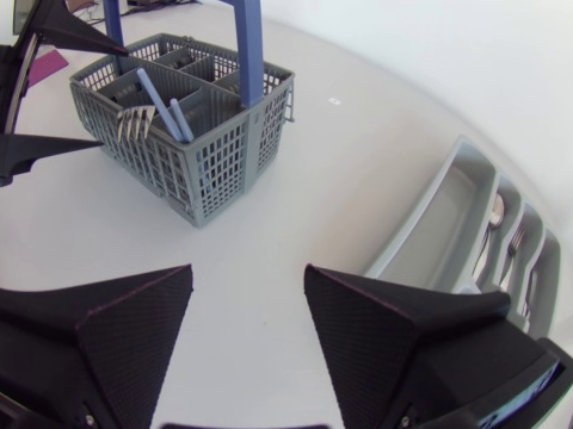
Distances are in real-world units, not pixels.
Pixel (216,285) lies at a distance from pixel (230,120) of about 14.6 cm.
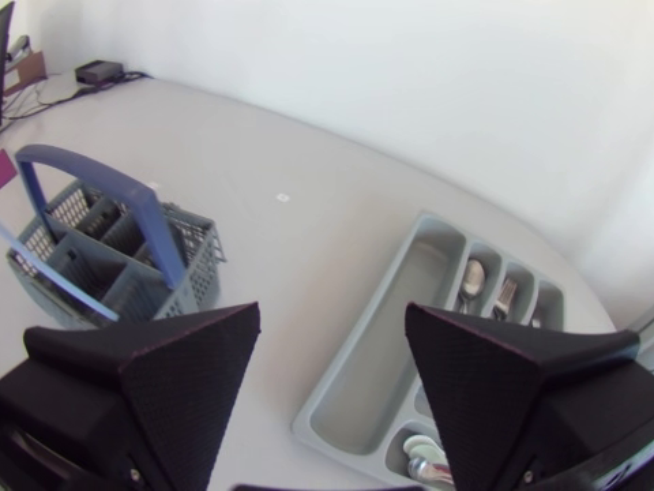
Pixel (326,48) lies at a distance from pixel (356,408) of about 65.7 cm.
